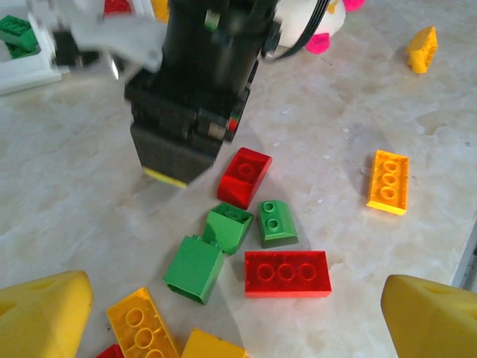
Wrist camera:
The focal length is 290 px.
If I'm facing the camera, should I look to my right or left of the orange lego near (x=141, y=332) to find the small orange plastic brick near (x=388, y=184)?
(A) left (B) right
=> (A) left
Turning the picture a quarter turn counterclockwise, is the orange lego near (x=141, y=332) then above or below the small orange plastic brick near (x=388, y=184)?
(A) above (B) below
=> (B) below
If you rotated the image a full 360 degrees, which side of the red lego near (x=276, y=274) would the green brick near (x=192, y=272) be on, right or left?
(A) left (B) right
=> (A) left
